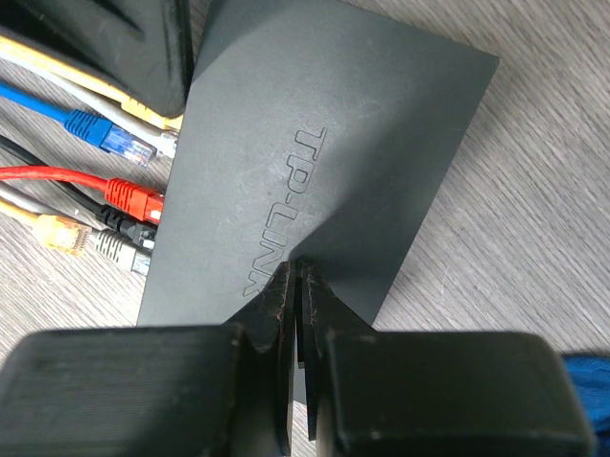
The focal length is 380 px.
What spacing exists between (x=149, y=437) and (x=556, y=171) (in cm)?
16.7

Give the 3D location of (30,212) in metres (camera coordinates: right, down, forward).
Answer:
(-0.132, -0.008, 0.178)

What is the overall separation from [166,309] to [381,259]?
97 mm

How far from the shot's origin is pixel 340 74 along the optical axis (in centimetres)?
12.7

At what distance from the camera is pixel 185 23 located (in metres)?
0.119

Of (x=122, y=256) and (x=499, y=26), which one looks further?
(x=122, y=256)

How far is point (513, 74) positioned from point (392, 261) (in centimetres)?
8.4

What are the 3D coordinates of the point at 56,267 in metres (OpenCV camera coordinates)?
(-0.138, 0.022, 0.207)

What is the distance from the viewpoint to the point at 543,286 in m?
0.161

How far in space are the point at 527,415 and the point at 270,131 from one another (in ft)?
0.402

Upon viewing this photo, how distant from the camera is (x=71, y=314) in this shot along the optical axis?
8.47 inches

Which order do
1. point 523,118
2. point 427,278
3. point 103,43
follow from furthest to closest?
1. point 427,278
2. point 523,118
3. point 103,43

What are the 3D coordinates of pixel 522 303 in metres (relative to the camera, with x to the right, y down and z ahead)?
(0.096, 0.033, 0.165)

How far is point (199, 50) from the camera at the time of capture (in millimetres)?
133

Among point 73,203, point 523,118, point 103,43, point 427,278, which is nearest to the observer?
point 103,43

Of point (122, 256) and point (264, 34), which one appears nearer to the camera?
point (264, 34)

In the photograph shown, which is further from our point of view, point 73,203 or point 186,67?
point 73,203

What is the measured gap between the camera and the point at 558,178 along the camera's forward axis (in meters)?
0.148

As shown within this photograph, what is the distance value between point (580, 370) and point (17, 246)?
29.1 centimetres

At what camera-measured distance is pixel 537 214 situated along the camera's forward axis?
0.153 meters

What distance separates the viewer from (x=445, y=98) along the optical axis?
12.3 cm

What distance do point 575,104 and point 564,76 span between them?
1.2 centimetres

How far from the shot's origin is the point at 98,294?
0.680ft
